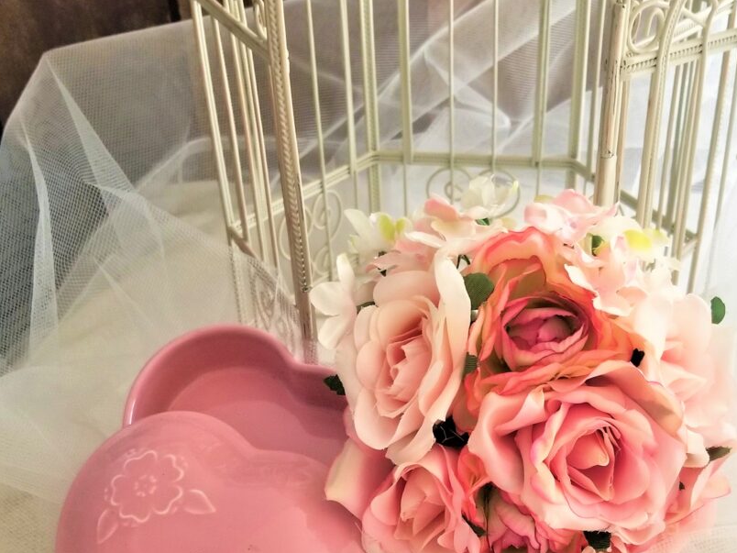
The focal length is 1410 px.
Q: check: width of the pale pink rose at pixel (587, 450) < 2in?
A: No
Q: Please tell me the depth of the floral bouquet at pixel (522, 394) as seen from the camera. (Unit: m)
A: 0.628m
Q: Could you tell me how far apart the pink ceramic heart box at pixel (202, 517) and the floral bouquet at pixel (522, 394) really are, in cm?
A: 16.5cm
